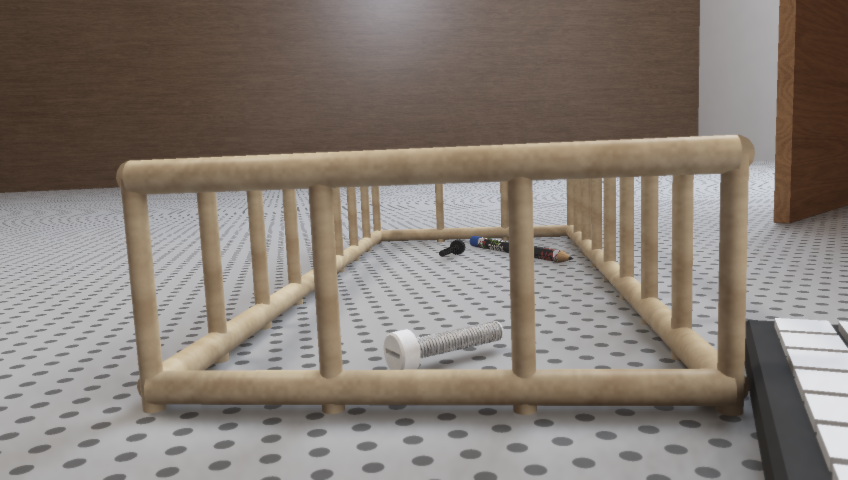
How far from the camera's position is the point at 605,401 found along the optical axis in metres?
0.19

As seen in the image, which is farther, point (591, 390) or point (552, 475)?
point (591, 390)

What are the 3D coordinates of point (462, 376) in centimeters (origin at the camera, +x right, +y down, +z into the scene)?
(1.2, 4.1, 19.3)

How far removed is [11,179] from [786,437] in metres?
3.52

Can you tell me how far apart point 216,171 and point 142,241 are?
3.4 cm

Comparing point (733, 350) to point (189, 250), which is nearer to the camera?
point (733, 350)

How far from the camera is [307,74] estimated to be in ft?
10.61

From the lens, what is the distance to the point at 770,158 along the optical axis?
3188 millimetres

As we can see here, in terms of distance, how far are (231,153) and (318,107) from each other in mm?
490

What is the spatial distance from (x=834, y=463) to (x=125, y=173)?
19.3 cm

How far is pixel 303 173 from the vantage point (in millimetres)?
188

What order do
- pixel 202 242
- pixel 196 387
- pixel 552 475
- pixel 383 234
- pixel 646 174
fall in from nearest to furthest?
1. pixel 552 475
2. pixel 646 174
3. pixel 196 387
4. pixel 202 242
5. pixel 383 234

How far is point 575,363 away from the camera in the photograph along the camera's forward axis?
9.34 inches

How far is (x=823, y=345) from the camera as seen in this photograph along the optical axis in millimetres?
192

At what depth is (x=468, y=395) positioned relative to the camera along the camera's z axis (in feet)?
0.63

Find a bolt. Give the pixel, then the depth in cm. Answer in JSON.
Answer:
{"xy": [413, 348], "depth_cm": 22.9}

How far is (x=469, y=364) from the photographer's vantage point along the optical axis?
0.791 feet

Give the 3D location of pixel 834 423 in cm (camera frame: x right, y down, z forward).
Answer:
(8.9, 4.0, 14.0)
